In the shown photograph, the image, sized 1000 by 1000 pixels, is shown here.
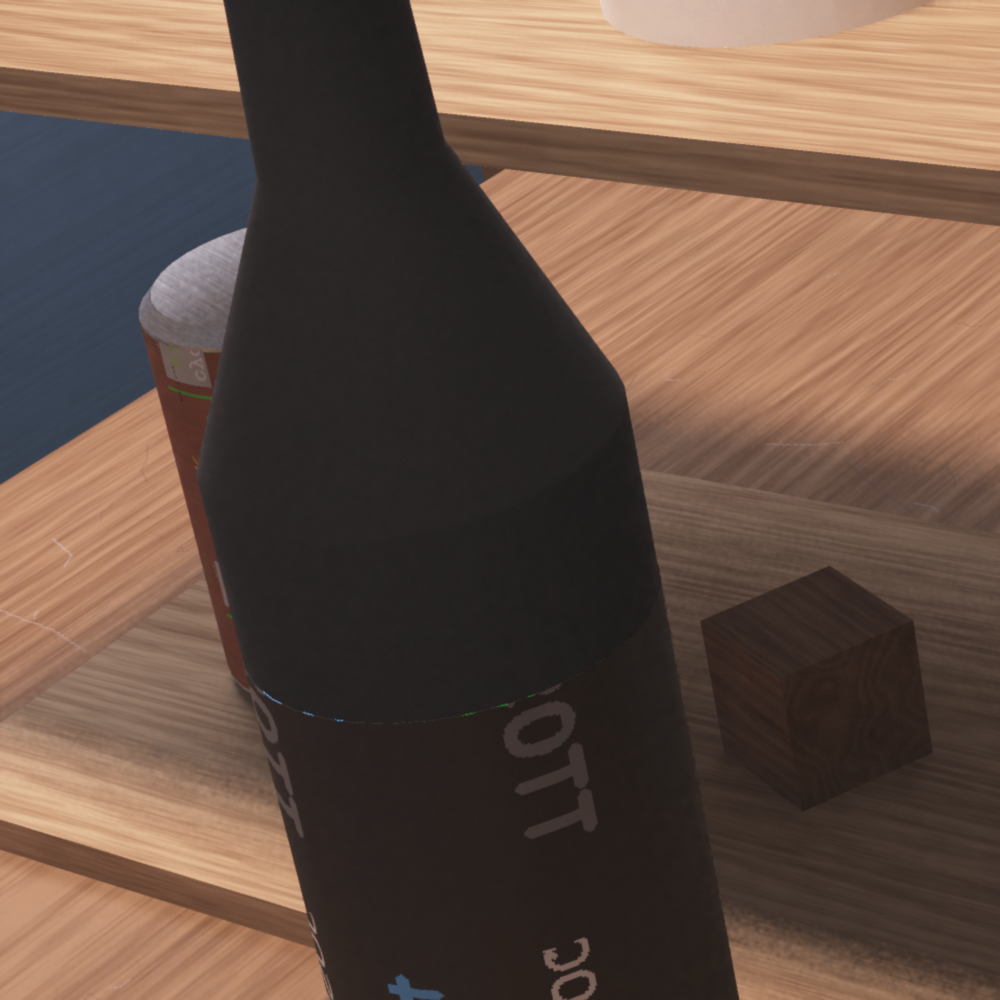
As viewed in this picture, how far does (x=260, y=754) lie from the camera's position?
842mm

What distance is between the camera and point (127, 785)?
2.757 ft

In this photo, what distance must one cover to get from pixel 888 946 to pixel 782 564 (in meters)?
0.178

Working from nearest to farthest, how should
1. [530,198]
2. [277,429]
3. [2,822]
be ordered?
[277,429]
[2,822]
[530,198]

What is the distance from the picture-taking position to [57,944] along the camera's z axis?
800 millimetres

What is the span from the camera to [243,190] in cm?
122.8

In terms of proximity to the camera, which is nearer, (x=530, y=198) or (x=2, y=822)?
(x=2, y=822)

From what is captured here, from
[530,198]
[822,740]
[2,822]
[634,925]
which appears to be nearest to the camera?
[634,925]

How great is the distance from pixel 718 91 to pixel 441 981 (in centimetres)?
16.8

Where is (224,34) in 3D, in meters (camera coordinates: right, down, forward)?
(-0.057, -0.096, 0.689)

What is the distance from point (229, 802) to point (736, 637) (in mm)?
138

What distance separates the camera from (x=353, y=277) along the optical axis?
54.3 centimetres

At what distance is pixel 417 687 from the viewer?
1.835 ft

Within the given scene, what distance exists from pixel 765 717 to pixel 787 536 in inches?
5.03

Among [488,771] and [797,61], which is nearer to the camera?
[488,771]

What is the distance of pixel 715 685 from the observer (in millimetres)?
792

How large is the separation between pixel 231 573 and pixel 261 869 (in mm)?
235

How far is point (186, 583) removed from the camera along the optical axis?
37.62 inches

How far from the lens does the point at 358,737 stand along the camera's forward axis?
0.567m

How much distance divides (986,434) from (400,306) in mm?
431

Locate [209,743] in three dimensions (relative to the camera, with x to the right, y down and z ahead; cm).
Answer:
(-7.4, 6.2, 85.1)

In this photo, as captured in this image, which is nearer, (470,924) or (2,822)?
(470,924)

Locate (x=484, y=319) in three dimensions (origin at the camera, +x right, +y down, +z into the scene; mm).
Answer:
(-3, -30, 549)
